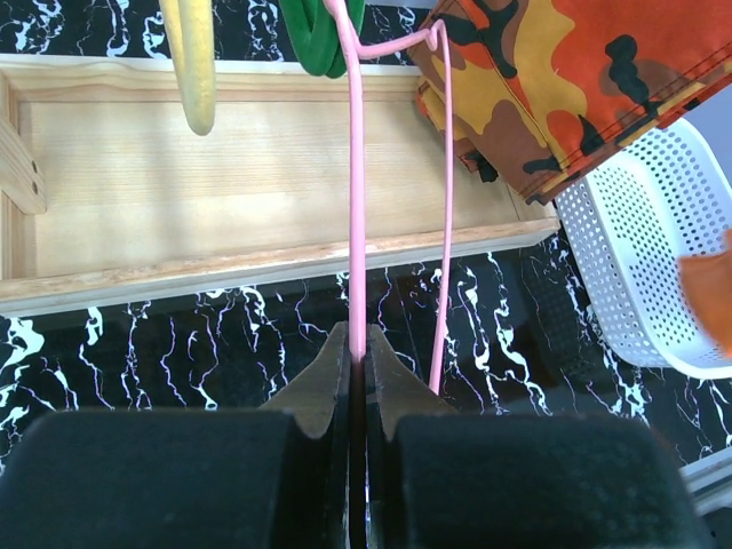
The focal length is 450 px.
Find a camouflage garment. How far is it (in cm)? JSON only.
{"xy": [572, 80], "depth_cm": 34.9}
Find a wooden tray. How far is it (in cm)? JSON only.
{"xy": [229, 173], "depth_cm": 47.8}
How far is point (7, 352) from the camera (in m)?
0.370
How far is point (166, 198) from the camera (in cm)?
44.8
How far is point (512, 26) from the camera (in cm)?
37.8
